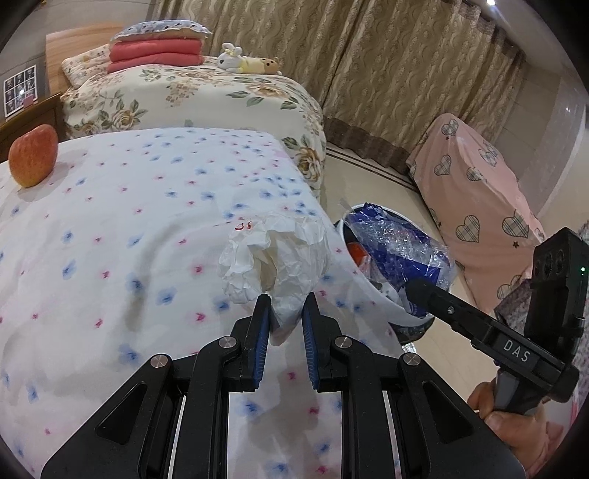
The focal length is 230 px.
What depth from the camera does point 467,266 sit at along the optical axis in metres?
1.107

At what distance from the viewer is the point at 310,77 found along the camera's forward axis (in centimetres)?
149.0

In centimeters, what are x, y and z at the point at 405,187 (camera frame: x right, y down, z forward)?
(108.4, -48.2, 176.7)

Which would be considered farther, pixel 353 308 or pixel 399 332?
pixel 399 332

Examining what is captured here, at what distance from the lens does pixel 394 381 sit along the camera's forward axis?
0.061 metres

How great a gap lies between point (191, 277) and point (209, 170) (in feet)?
0.501

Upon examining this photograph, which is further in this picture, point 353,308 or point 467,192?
point 467,192

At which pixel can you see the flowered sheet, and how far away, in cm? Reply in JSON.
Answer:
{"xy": [147, 220], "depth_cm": 18.4}

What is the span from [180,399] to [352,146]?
215.2 cm

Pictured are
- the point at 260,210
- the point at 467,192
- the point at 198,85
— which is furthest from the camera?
the point at 467,192

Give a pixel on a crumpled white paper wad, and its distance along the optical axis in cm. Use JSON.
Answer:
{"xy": [274, 258], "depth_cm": 10.4}

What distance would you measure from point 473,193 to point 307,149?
1.190 metres

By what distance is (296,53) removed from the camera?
1365 mm

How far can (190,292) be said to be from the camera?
152 millimetres

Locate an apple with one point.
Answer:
[33, 155]

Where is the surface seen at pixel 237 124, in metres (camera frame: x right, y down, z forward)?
(-0.171, -0.440, 0.758)

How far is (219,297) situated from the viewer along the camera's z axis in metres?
0.157

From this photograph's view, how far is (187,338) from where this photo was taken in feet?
0.422

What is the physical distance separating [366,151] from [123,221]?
2.085m

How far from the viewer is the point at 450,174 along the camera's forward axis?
4.267ft
